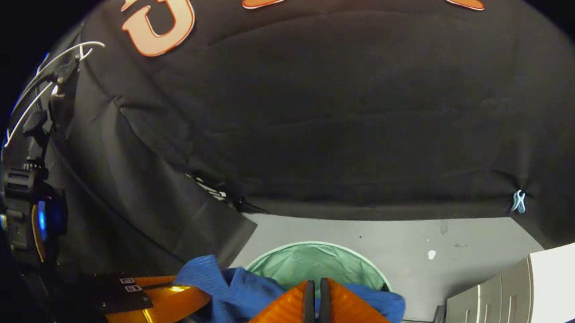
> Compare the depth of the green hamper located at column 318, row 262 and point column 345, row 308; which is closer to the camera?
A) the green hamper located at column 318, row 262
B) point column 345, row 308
B) point column 345, row 308
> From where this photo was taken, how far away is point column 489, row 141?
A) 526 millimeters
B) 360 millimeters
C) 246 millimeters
A) 526 millimeters
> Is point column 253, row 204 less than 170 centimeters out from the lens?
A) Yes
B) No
A) Yes
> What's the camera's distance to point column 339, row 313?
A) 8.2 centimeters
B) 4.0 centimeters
A) 8.2 centimeters
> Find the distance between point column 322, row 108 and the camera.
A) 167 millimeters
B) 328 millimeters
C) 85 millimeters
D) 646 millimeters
D) 646 millimeters
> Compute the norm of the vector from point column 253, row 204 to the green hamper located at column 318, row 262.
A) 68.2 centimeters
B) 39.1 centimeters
A) 68.2 centimeters
